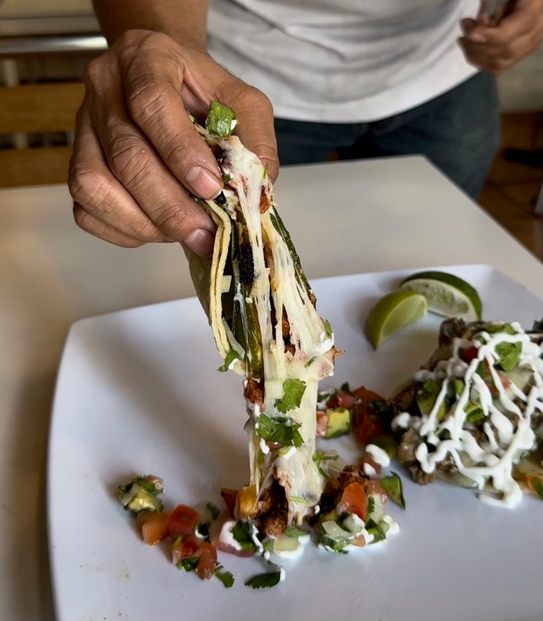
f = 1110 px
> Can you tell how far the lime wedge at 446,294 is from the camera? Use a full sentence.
The distance from the camera to the lime wedge at 446,294 comes out to 634 mm.
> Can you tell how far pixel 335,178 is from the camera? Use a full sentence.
The distance from the camera to pixel 335,178 comes out to 820 mm.
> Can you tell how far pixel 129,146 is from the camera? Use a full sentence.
The distance from the camera to pixel 129,146 comes out to 479 mm.
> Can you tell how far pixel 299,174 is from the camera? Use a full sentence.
The distance from the camera to pixel 299,174 comes out to 828 mm.
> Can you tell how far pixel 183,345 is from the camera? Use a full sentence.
The distance from the camera to pixel 183,345 comes out to 616 mm.
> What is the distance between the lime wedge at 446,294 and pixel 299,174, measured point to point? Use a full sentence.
The distance from the lime wedge at 446,294 to pixel 299,174 is 229 mm.
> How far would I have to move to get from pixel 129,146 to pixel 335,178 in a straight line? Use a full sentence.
The vector from pixel 129,146 to pixel 335,178 has a length of 359 mm.
